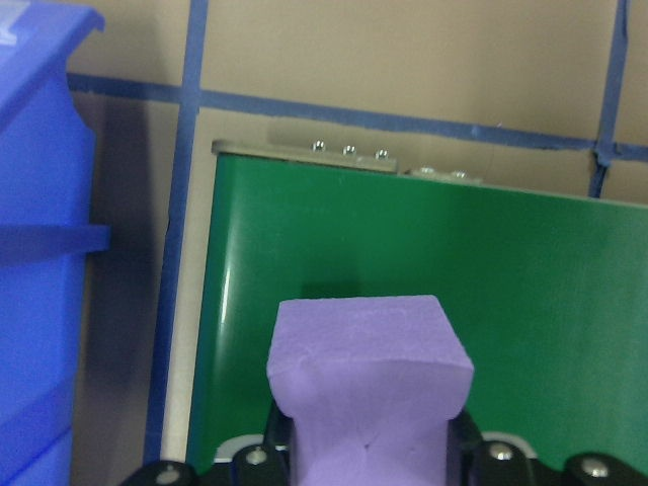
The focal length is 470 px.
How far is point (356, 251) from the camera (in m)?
0.205
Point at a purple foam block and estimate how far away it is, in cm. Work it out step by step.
Position in the image: (370, 375)
Opposite edges: (272, 390), (468, 390)
Apparent size = 468 - 272 = 196 px
True size ≈ 5.6 cm
Depth = focal length · true size / apparent size = 470 · 5.6 / 196 = 13.4 cm
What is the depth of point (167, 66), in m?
0.264
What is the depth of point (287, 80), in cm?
26.6
